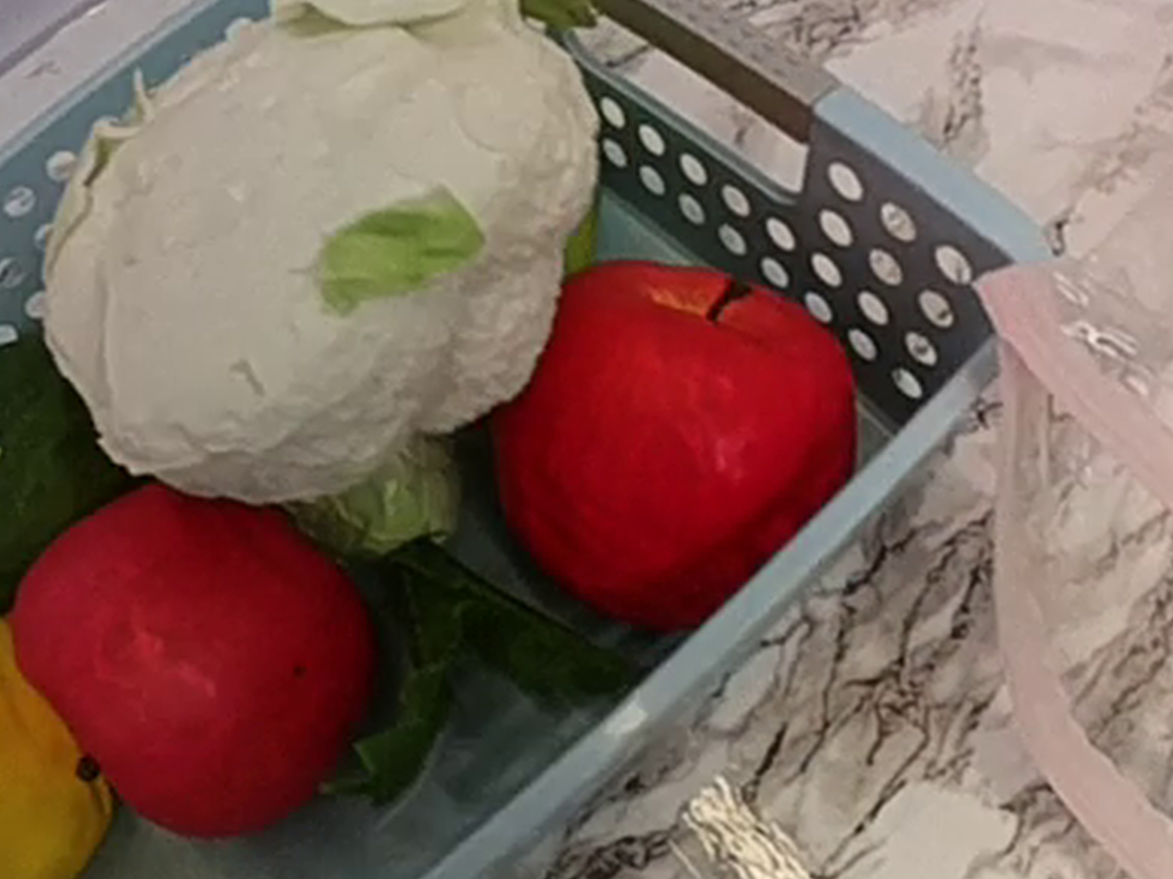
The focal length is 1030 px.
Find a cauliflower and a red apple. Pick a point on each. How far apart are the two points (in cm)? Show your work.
Cauliflower: at (307, 262), depth ≈ 14.2 cm
Red apple: at (677, 437), depth ≈ 18.2 cm
Offset across the image ≈ 6.1 cm
Depth offset = 18.2 - 14.2 = 4.0 cm
Total distance = sqrt(offset across the image^2 + depth offset^2) = sqrt(6.1^2 + 4.0^2) = 7.3 cm
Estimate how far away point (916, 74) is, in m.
0.309
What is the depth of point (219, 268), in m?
0.145
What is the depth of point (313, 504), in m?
0.214
